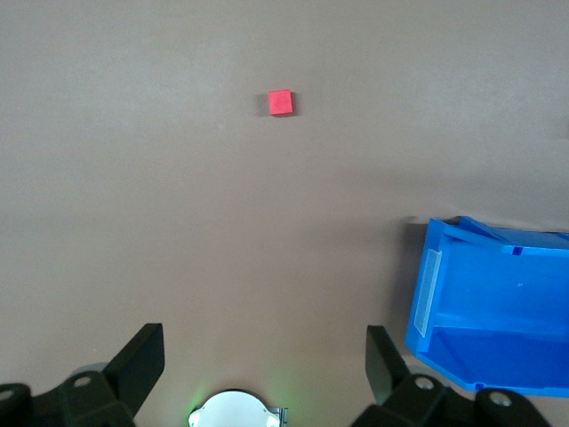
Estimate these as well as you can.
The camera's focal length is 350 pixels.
- To grasp the small bright red solid cube, what opening width is needed?
- ~38 millimetres
- Which of the small bright red solid cube and the open-topped blue bin is at the greater distance from the camera?
- the open-topped blue bin
- Judging from the image, how far is the small bright red solid cube seen at (279, 98) from the open-topped blue bin seen at (489, 320)?
- ~551 millimetres
